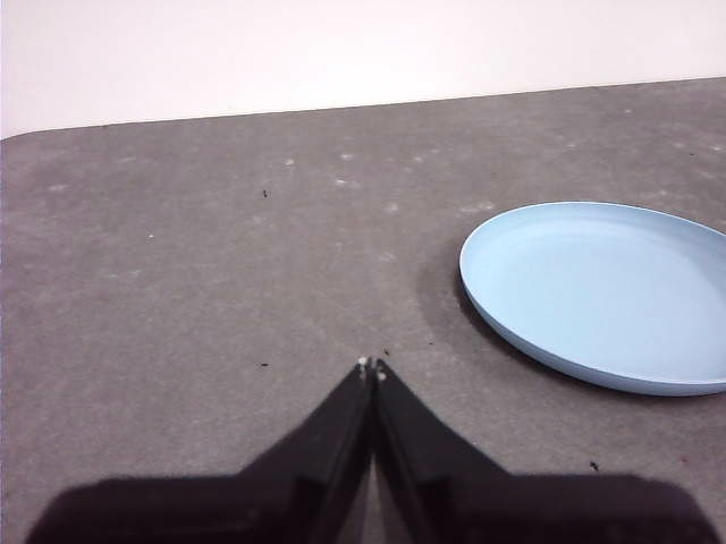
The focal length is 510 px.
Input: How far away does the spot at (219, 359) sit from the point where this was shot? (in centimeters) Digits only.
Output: 30.9
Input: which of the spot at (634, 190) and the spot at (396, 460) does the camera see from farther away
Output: spot at (634, 190)
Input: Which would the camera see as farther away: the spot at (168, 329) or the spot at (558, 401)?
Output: spot at (168, 329)
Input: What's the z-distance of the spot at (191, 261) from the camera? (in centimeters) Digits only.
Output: 40.3
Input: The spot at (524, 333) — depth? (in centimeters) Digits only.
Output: 31.7
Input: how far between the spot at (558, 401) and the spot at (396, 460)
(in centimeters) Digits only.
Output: 21.6
